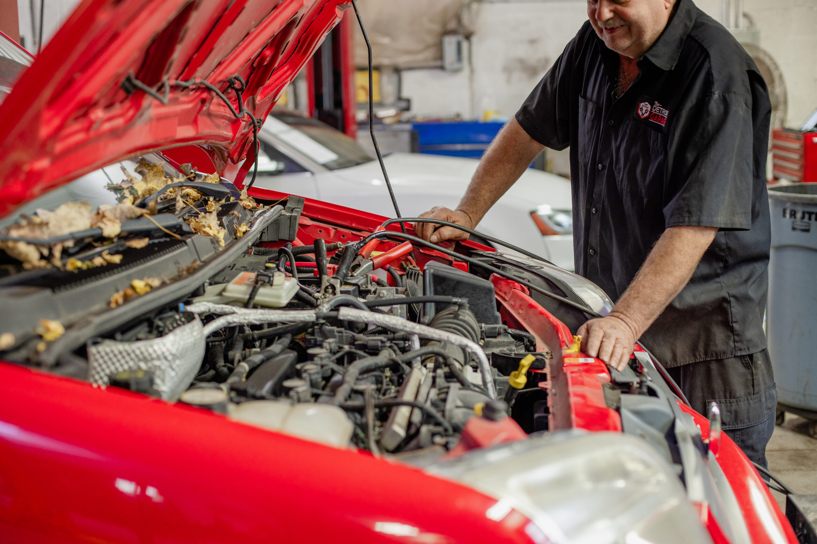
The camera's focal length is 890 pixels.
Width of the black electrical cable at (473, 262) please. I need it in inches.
0.3 inches

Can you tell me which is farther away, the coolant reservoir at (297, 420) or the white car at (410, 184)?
the white car

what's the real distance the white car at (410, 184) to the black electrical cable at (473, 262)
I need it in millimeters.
1990 millimeters

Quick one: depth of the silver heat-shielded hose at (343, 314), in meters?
1.760 meters

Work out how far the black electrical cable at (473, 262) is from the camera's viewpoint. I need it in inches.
85.9 inches

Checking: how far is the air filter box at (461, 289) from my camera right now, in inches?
80.4 inches

